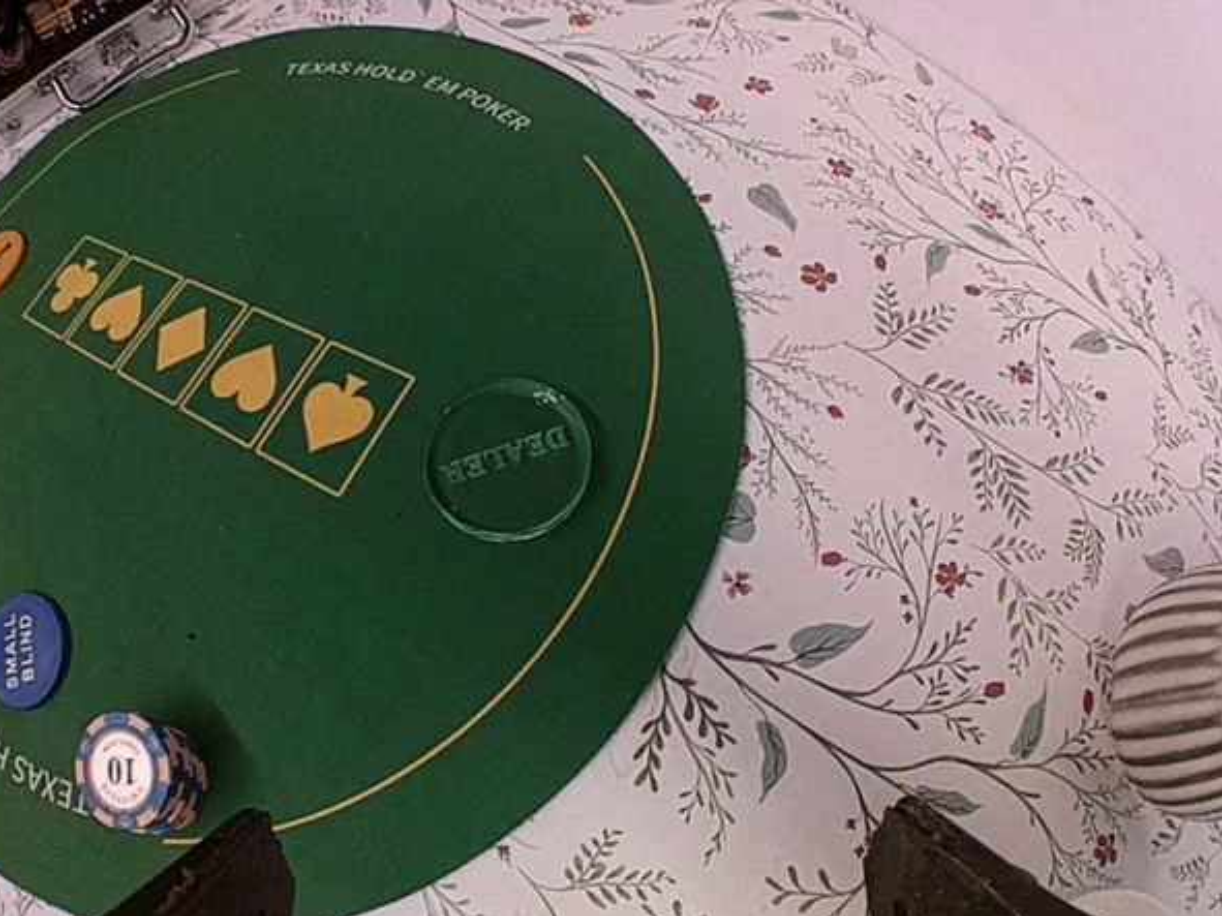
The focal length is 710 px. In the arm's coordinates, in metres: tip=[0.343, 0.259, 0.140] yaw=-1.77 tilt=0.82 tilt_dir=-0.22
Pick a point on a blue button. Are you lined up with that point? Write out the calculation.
Blue button: at (25, 631)
Going straight down, the gripper lands at: (570, 804)
Offset right in the image ≈ -0.219 m
Offset up in the image ≈ 0.051 m
Image right, in the arm's axes = (cos(yaw), sin(yaw)) = (cos(-1.77), sin(-1.77)) = (-0.198, -0.980)
Image up, in the arm's axes = (-sin(yaw), cos(yaw)) = (0.980, -0.198)
Move = offset right × image right + offset up × image up = -0.219 × (-0.198, -0.980) + 0.051 × (0.980, -0.198) = (0.093, 0.205) m
Goal = tip + move = (0.343, 0.259) + (0.093, 0.205) = (0.436, 0.464) m
Distance to move = √(0.093² + 0.205²) = 0.225 m
Lined up (within 0.02 m)? 0.225 ≥ 0.02, so no
